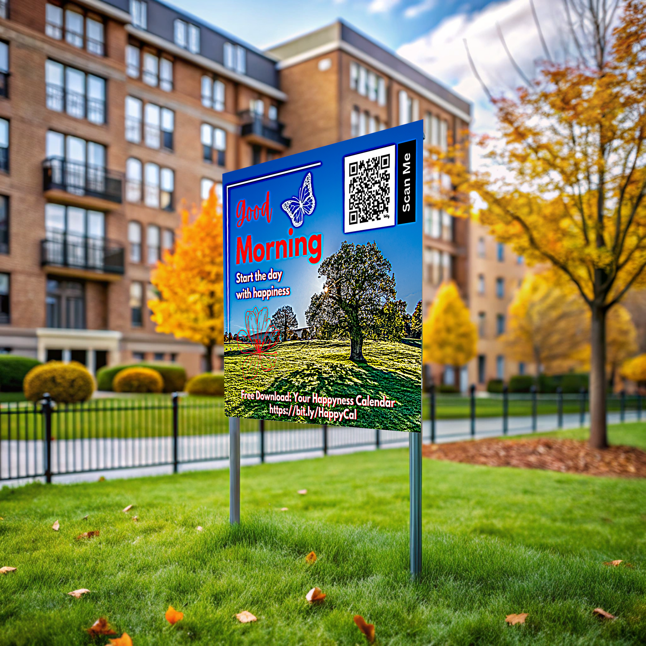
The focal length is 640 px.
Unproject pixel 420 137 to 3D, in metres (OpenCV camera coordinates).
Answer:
(0.65, -1.24, 4.30)

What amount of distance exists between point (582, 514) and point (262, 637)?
5229 mm

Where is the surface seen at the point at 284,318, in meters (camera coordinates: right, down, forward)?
(-0.31, -0.03, 5.11)

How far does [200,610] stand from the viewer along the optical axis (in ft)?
12.3

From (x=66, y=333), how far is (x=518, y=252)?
75.5ft

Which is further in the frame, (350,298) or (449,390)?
(449,390)

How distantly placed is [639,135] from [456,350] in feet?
92.9

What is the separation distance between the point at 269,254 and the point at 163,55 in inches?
1378

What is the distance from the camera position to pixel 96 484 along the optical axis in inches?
354

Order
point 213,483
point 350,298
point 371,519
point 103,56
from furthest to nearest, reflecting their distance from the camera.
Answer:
point 103,56
point 213,483
point 371,519
point 350,298

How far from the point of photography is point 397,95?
45719 millimetres

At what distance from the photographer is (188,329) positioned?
1043 inches

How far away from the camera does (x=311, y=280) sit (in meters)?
4.94

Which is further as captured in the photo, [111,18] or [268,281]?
[111,18]

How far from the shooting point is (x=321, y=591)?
13.4 ft

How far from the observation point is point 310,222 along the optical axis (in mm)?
4992

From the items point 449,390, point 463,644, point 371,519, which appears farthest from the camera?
point 449,390

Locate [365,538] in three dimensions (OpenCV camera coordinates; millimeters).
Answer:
(362, 1815, 5434)

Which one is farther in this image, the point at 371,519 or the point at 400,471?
the point at 400,471

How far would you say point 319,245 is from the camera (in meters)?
4.91

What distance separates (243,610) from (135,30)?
3588 cm

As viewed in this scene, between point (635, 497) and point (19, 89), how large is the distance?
29615 mm

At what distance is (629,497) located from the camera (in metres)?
8.59
